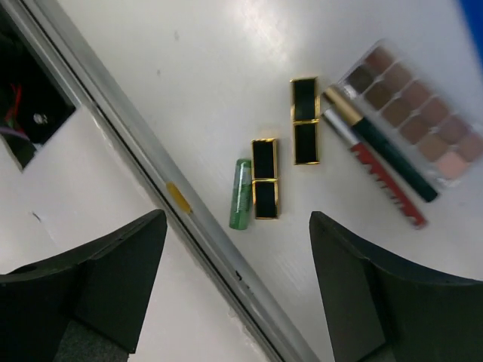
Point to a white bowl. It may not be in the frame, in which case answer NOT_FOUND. NOT_FOUND
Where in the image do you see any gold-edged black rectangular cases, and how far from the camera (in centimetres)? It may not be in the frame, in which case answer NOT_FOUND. x=264, y=179, 27 cm
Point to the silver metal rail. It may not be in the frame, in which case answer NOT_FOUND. x=136, y=137
